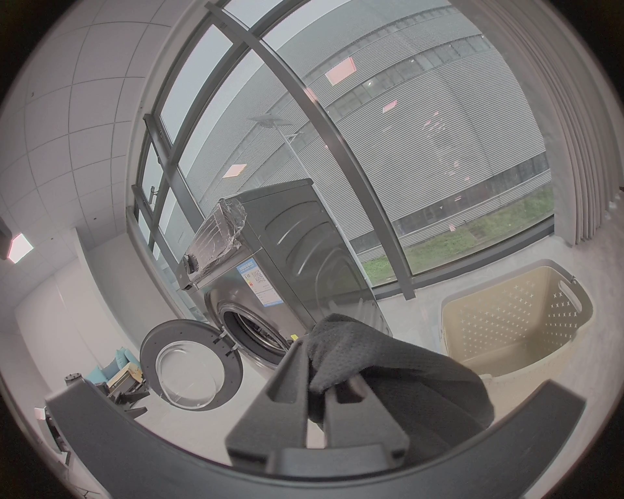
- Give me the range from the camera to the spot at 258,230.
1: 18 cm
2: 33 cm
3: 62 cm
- 2
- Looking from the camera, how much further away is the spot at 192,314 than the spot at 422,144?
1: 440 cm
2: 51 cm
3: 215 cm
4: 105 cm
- 3
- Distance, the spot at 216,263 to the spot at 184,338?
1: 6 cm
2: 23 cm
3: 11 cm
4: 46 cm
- 4
